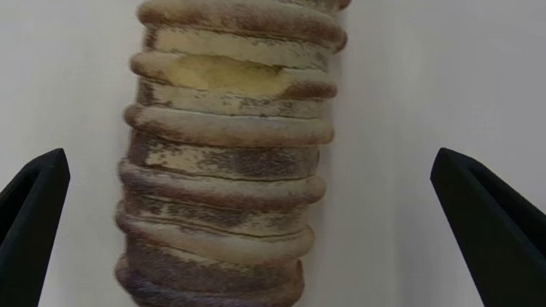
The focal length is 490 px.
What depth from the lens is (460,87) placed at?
0.193m

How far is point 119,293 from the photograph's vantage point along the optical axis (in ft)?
0.620

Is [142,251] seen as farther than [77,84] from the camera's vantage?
No

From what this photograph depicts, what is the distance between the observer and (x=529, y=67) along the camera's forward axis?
0.640 ft

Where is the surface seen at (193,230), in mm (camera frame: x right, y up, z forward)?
(-24, -23, 142)

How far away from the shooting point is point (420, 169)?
19.7 centimetres

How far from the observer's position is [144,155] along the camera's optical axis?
14.6 cm

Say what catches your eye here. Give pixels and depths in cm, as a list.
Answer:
- long bread (229, 132): 13.6 cm

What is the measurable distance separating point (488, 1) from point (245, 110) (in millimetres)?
107

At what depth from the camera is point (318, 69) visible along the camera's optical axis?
15.1 cm

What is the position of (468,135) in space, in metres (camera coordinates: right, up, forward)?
(0.074, 0.007, 0.197)

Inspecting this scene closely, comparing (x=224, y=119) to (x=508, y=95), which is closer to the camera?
(x=224, y=119)

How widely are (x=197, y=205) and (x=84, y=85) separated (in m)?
0.070

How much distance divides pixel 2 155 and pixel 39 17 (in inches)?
2.08

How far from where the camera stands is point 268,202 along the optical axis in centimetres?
14.2

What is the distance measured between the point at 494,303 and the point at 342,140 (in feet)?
0.317

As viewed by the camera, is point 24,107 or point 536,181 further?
point 536,181

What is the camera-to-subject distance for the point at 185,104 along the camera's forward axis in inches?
5.50
